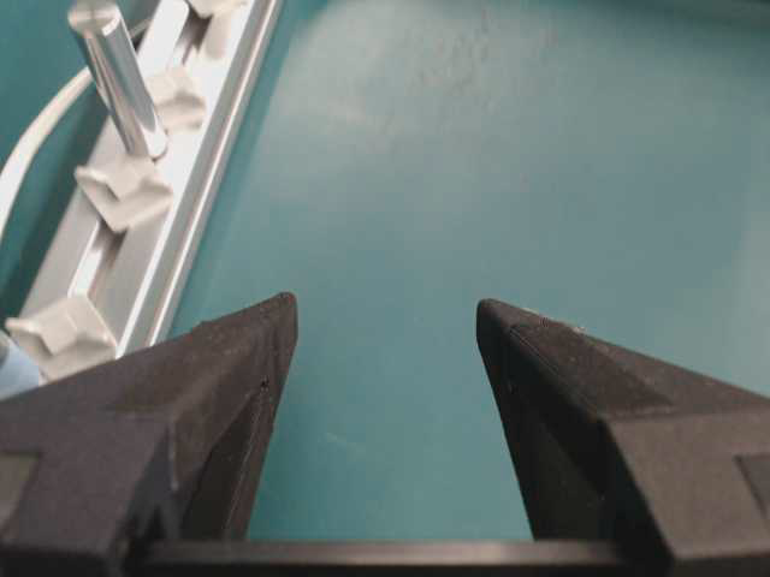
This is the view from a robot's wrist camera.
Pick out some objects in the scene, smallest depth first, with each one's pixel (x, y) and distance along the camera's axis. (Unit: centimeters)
1. silver metal rod: [100, 30], 17.3 cm
2. white plastic clip: [70, 335], 18.8 cm
3. aluminum rail: [108, 285], 20.0 cm
4. white plastic clip: [129, 190], 20.7 cm
5. white plastic clip: [179, 103], 22.3 cm
6. white cable: [46, 123], 25.6 cm

